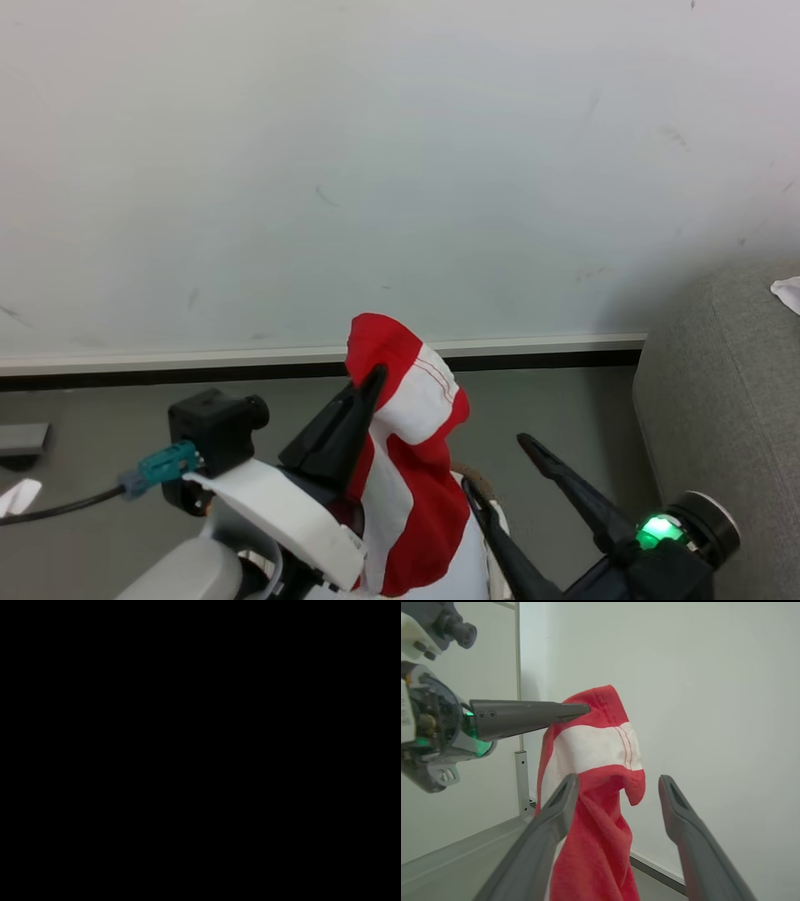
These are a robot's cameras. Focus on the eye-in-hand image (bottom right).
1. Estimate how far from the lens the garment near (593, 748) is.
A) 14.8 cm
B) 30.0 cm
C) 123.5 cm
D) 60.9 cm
A)
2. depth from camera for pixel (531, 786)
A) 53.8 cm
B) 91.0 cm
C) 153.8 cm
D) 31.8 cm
B)
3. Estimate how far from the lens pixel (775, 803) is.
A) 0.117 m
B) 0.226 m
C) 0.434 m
C)
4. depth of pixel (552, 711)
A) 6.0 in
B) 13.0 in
A)
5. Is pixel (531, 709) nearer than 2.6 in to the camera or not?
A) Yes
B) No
B)
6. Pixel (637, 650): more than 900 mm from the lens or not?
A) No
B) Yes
A)
